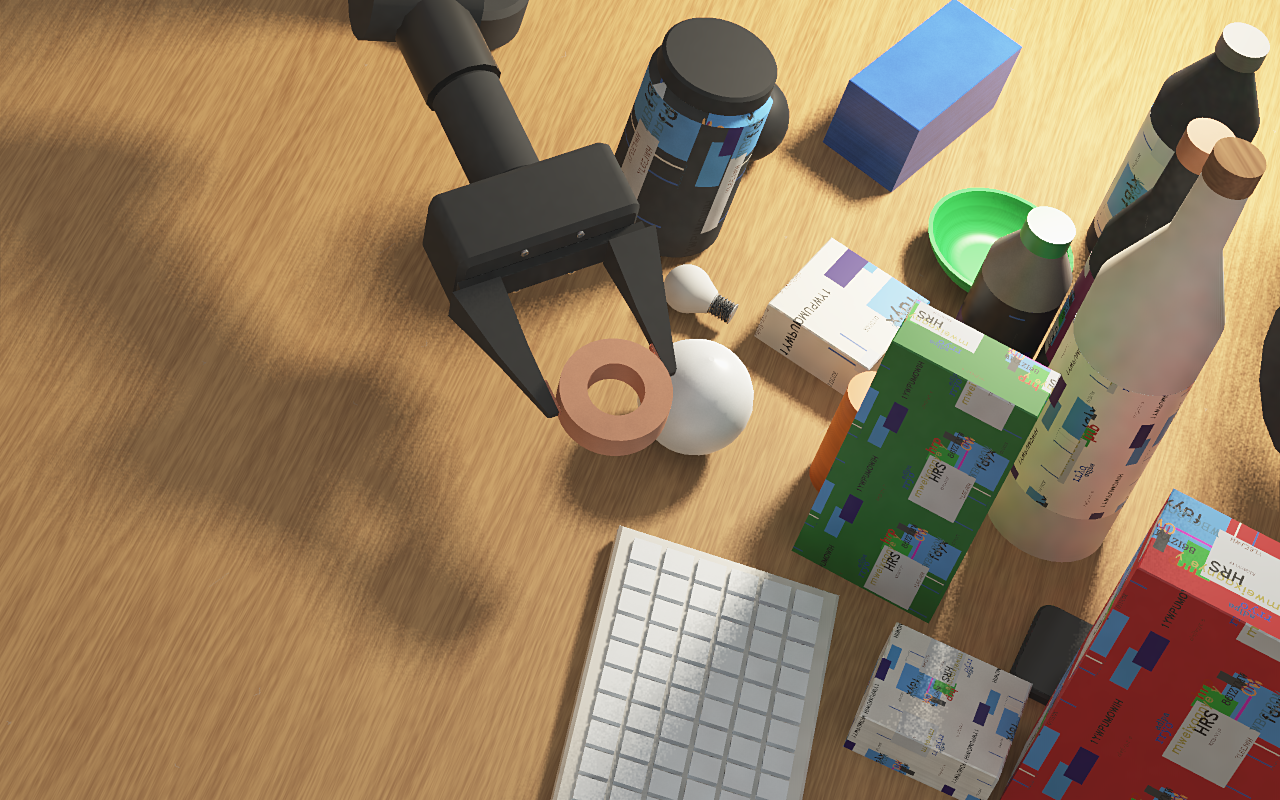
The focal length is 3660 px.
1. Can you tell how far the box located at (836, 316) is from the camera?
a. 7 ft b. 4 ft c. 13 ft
a. 7 ft
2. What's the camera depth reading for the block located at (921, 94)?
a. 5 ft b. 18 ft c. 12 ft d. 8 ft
d. 8 ft
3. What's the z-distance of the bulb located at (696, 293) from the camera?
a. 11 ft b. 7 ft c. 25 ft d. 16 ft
b. 7 ft
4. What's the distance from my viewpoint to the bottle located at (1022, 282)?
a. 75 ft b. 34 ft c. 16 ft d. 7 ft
d. 7 ft
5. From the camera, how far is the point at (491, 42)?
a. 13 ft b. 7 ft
b. 7 ft
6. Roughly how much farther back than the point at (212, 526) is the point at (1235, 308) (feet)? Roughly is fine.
1 ft.
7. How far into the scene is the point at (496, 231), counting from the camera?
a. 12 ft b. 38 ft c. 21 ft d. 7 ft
d. 7 ft
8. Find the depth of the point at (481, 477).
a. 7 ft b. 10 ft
a. 7 ft
